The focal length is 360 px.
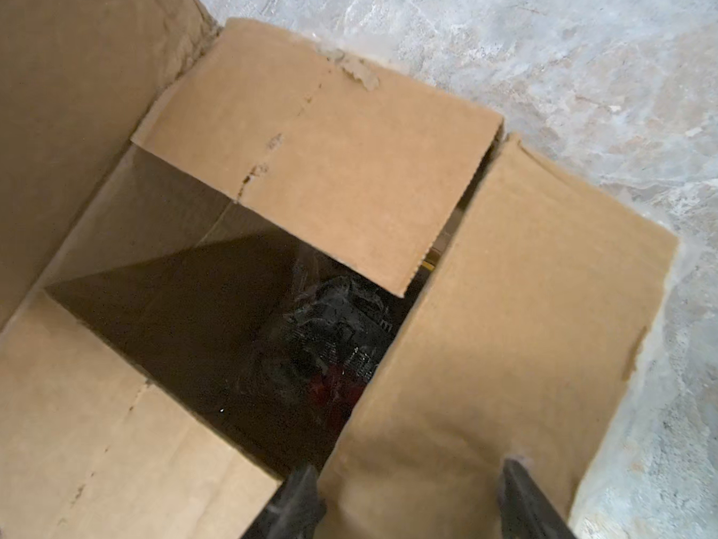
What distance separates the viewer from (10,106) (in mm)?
116

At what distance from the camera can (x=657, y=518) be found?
17.9 cm

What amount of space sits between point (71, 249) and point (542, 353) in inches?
6.49

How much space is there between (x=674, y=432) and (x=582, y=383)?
0.538 ft

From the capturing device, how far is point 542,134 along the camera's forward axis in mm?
270

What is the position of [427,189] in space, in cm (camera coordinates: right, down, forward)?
(2.2, -2.3, 11.0)

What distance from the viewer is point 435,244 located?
10.6cm

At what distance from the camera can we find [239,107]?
0.13 m

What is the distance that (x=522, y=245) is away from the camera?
10.2 cm

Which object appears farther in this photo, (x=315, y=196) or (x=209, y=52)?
(x=209, y=52)

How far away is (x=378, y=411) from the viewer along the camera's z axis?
98mm

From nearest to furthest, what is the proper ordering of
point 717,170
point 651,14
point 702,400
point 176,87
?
point 176,87, point 702,400, point 717,170, point 651,14

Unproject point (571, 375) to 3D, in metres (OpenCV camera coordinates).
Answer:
(0.060, 0.028, 0.094)

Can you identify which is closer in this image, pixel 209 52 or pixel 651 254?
pixel 651 254

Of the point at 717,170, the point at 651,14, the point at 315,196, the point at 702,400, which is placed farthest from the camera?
the point at 651,14

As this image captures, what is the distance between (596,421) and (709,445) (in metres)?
0.17

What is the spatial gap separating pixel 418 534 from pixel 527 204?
91 millimetres

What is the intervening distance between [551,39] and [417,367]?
32.1 cm

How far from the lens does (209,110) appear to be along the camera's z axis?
0.451 ft

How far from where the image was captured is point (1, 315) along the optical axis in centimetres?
13.6

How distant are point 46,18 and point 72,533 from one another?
14.0 cm

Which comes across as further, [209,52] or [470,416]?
[209,52]

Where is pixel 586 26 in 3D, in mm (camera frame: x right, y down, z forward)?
(192, -191, 286)
